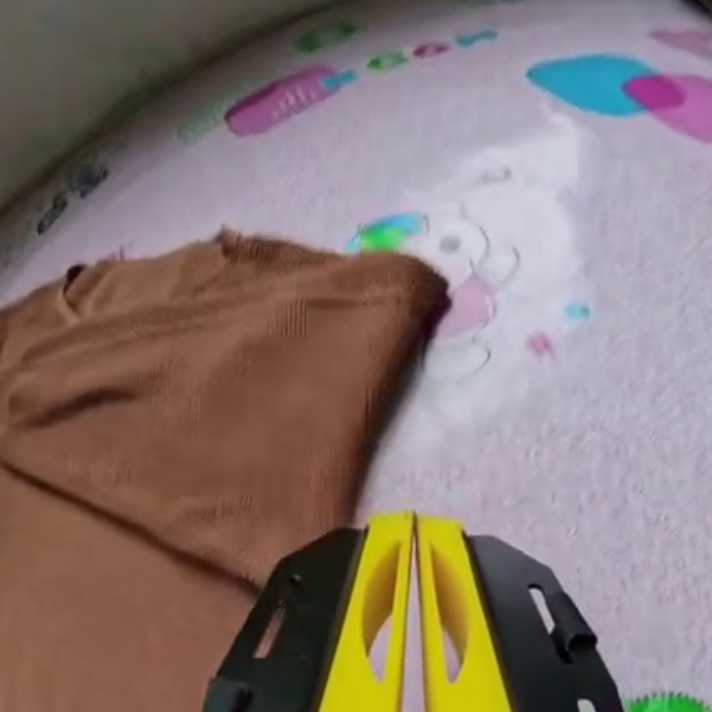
Input: I'd like the distance from the camera to the spot at (711, 616). (in inches) Return JSON.
Output: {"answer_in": 6.1}
Input: How much distance separates the camera from the spot at (608, 302)? (in inches) Return JSON.
Output: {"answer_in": 10.4}
Input: Compare the spot at (569, 403) with the spot at (239, 413): which one is closer to the camera? Return JSON.
Output: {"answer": "spot at (569, 403)"}
Input: what depth is the spot at (159, 157) at
(in inches) Return JSON.
Output: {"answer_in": 22.6}
